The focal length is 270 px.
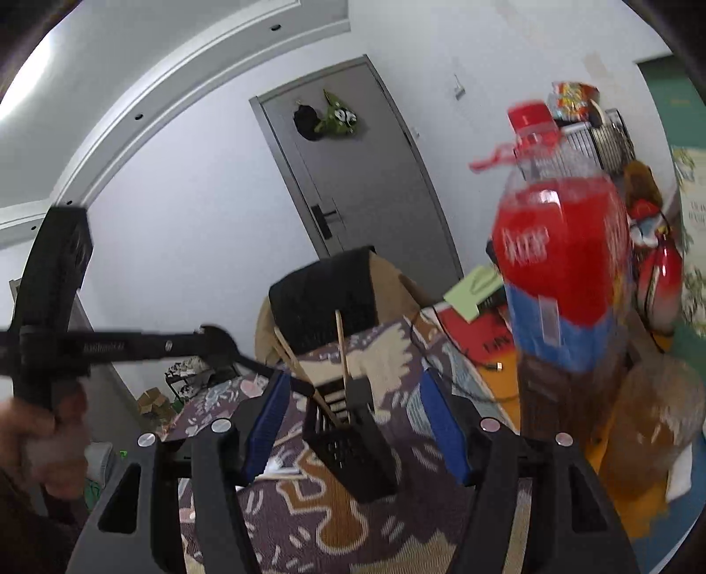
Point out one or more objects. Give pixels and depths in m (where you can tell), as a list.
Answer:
- white fork (277, 468): 0.322 m
- black mesh utensil holder (348, 446)

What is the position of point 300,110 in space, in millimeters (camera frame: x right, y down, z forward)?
(-336, -1249, 1411)

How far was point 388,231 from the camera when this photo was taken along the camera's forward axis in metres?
1.739

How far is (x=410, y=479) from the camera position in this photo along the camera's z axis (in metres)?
0.240

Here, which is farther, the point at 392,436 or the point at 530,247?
the point at 392,436

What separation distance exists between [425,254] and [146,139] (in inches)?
94.83

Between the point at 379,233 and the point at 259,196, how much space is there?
0.845 metres

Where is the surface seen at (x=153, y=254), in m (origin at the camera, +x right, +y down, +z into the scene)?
(-1.591, -0.385, 1.721)

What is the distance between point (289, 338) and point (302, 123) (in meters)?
1.448

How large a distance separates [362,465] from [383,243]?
165.9cm

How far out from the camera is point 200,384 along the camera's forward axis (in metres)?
1.932

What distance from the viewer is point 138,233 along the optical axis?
1.656 metres

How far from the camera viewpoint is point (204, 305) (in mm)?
1866

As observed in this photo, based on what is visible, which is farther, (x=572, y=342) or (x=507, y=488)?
(x=572, y=342)

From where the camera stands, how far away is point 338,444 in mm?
200

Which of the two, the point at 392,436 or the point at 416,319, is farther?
the point at 416,319

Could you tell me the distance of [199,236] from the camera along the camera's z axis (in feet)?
5.584

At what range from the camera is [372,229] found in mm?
1734
